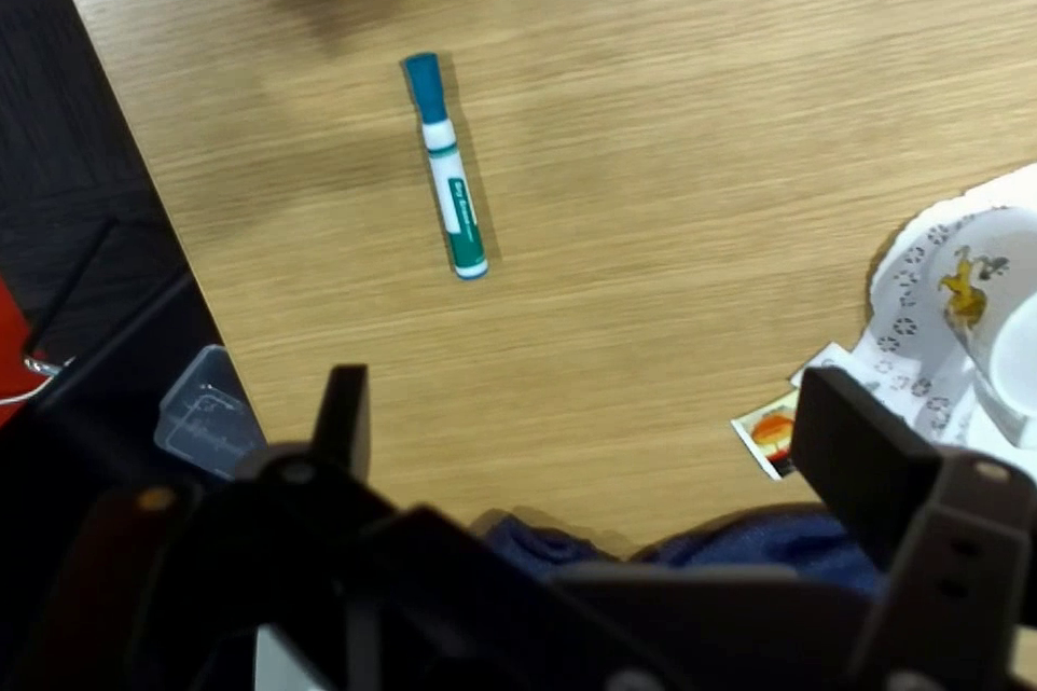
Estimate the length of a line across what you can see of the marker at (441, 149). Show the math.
Physical span ≈ 13.8 cm
Endpoints: (419, 54), (472, 280)
Span in pixels = √((472 − 419)² + (280 − 54)²) = 232 px
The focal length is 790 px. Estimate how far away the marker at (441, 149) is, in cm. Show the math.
Depth = focal length × physical span / span in pixels = 790 × 13.8 / 232 = 47.0 cm
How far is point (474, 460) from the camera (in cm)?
58.1
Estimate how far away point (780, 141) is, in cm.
44.9
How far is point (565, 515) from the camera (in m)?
0.604
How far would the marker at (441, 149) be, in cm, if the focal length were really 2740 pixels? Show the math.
Depth = focal length × physical span / span in pixels = 2740 × 13.8 / 232 = 163.0 cm
